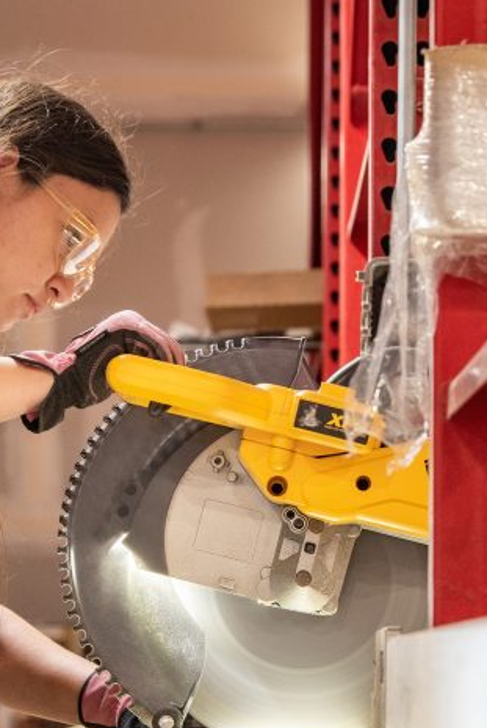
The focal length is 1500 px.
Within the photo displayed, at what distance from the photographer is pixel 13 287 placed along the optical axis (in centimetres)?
224

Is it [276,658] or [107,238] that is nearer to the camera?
[276,658]

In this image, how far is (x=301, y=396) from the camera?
1889mm

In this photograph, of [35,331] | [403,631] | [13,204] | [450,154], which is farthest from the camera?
[35,331]

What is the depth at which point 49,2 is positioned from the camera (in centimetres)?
606

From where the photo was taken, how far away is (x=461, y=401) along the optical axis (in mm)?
1315

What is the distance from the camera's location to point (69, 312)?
5.47 meters

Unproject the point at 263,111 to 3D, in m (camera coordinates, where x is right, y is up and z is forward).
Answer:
(0.08, 0.98, 5.92)

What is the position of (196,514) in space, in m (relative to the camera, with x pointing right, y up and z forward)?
(-0.06, -0.19, 1.93)

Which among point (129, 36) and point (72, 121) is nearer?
point (72, 121)

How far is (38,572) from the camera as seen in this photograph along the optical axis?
5311 mm

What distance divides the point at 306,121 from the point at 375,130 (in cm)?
381

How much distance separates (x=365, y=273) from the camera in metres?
1.91

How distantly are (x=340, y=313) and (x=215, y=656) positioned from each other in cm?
111

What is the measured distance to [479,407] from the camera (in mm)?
1381

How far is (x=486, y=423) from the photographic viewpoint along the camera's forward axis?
4.56ft

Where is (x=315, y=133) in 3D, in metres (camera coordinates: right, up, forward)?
(0.22, 0.70, 4.63)

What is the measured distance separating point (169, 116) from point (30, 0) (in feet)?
2.44

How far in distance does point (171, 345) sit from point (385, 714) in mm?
681

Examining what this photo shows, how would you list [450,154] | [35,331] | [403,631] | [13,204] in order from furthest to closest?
[35,331], [13,204], [403,631], [450,154]

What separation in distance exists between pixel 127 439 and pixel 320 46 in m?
2.93

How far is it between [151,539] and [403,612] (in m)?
0.34
